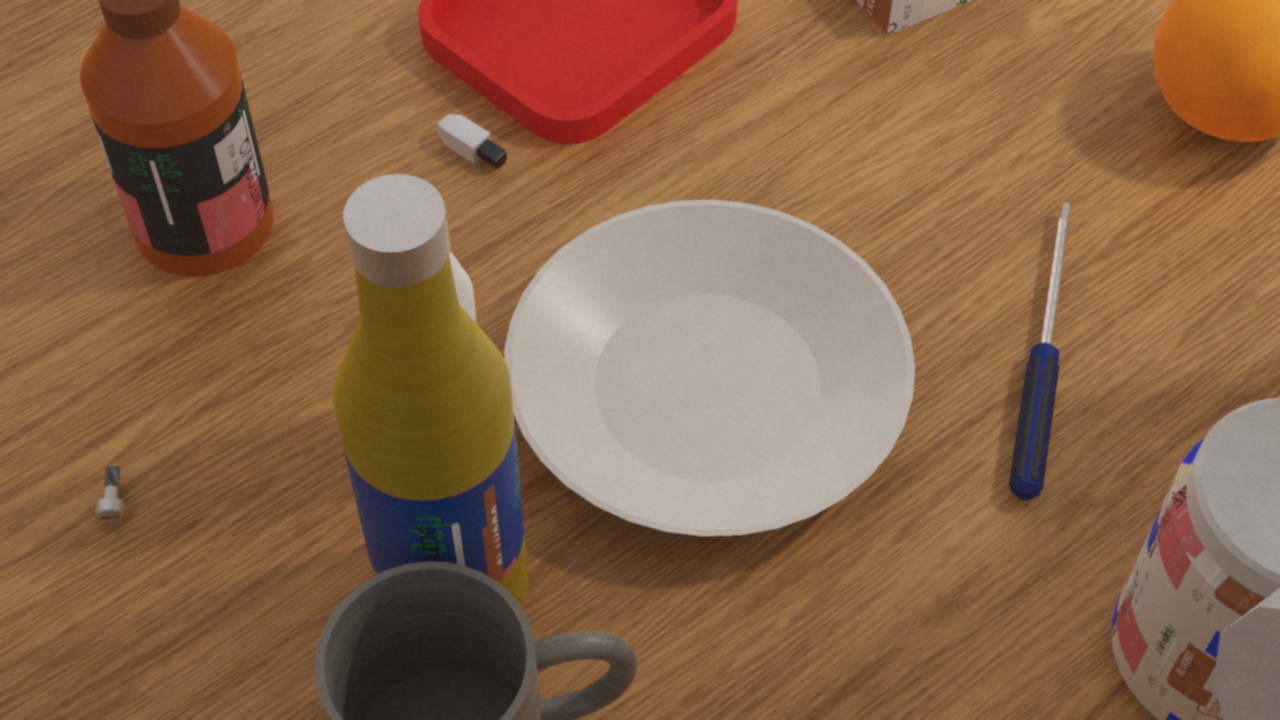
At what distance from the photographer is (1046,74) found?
903mm

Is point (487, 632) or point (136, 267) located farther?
point (136, 267)

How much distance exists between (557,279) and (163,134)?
0.572 ft

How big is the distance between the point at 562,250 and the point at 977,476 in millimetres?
202

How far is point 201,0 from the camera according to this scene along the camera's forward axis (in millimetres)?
928

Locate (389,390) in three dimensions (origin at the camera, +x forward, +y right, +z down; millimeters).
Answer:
(594, -80, 10)

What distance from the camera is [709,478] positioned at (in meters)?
0.765

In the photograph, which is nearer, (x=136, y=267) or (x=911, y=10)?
(x=136, y=267)

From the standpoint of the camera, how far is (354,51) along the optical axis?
2.980ft

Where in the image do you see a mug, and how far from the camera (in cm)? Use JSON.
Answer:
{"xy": [452, 653], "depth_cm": 70.3}

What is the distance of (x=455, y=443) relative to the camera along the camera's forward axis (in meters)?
0.609

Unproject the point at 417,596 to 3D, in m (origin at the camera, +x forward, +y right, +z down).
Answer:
(0.665, -0.080, 0.085)

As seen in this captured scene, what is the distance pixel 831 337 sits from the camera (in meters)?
0.801

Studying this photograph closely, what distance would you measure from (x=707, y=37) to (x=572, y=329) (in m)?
0.185

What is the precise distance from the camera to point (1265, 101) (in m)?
0.828

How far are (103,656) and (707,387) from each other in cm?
26.8

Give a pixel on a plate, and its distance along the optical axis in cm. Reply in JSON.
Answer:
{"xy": [709, 367], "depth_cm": 79.7}

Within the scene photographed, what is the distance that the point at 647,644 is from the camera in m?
0.726
